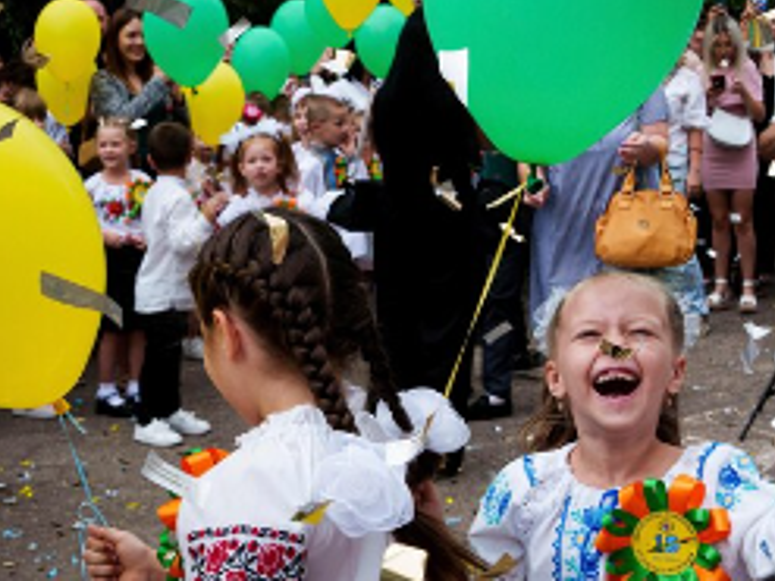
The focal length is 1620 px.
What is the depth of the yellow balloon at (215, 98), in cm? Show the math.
Edges: (190, 126), (242, 83)
Real span ≈ 30.3 cm
Apparent span = √((242 - 190)² + (126 - 83)²) = 67 px
Depth = focal length × real span / apparent span = 1620 × 30.3 / 67 = 732.6 cm
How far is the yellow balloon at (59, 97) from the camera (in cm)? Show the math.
Edges: (37, 69), (80, 121)
Real span ≈ 31.0 cm
Apparent span = √((80 - 37)² + (121 - 69)²) = 67 px
Depth = focal length × real span / apparent span = 1620 × 31.0 / 67 = 749.6 cm
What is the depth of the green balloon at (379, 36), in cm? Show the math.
Edges: (388, 4), (365, 70)
Real span ≈ 35.5 cm
Apparent span = √((388 - 365)² + (70 - 4)²) = 70 px
Depth = focal length × real span / apparent span = 1620 × 35.5 / 70 = 821.6 cm
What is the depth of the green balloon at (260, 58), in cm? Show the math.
Edges: (265, 26), (265, 96)
Real span ≈ 36.0 cm
Apparent span = 96 - 26 = 70 px
Depth = focal length × real span / apparent span = 1620 × 36.0 / 70 = 833.1 cm
